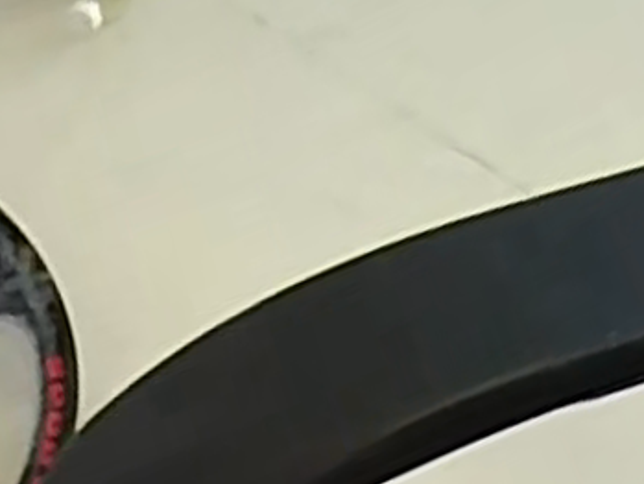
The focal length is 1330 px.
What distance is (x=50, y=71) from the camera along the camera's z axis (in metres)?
1.240

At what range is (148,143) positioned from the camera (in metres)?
1.212

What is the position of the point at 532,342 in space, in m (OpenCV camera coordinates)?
(0.041, 0.020, 0.261)

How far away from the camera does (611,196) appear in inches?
11.24

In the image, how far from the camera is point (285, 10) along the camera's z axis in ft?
4.302

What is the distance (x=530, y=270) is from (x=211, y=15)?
1054 mm

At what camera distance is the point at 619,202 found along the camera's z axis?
284mm

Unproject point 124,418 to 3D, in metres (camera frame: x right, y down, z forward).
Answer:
(-0.041, 0.037, 0.282)

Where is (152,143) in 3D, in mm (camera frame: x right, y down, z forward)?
(-153, -89, 1213)

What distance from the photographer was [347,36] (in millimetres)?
1296

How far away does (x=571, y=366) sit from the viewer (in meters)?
0.261

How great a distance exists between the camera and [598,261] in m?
0.275

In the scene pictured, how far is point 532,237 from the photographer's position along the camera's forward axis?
27.9 cm
